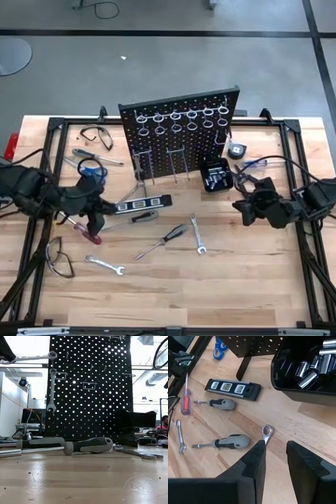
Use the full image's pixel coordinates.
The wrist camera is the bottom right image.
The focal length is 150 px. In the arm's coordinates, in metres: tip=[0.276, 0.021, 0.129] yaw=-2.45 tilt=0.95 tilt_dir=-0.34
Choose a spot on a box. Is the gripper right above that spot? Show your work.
Box: at (322, 380)
Spot straight below the gripper: (329, 466)
Offset right in the picture ≈ 0.021 m (measured parallel to the ground, though from here the point appears left of the landing spot)
Offset up in the picture ≈ 0.110 m
Picture right, in the arm's axes = (cos(yaw), sin(yaw)) = (cos(-2.45), sin(-2.45)) = (-0.770, -0.638)
Picture up, in the arm's axes = (-sin(yaw), cos(yaw)) = (0.638, -0.770)
Move = offset right × picture right + offset up × picture up = 0.021 × (-0.770, -0.638) + 0.110 × (0.638, -0.770) = (0.054, -0.098) m
New position = tip + move = (0.276, 0.021) + (0.054, -0.098) = (0.330, -0.077) m
Length of the move = √(0.054² + (-0.098)²) = 0.112 m
Lined up (within 0.02 m)? 0.112 ≥ 0.02, so no
